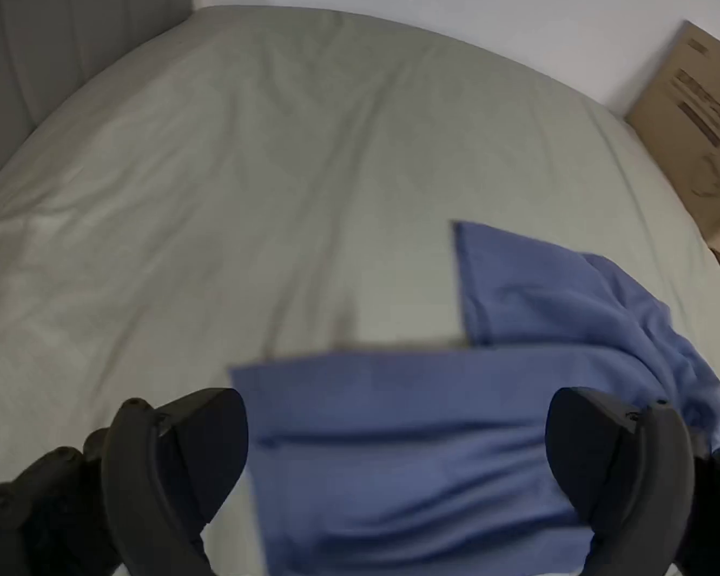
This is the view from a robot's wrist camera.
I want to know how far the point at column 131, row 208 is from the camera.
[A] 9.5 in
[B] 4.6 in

A

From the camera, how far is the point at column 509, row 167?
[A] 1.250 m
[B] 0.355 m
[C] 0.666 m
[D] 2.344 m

B

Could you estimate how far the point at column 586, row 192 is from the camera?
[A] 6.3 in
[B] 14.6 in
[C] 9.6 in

B

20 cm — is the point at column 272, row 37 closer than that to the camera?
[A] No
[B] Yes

A

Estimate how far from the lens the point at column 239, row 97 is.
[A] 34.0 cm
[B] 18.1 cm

A

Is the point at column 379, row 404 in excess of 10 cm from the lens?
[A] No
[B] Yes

B

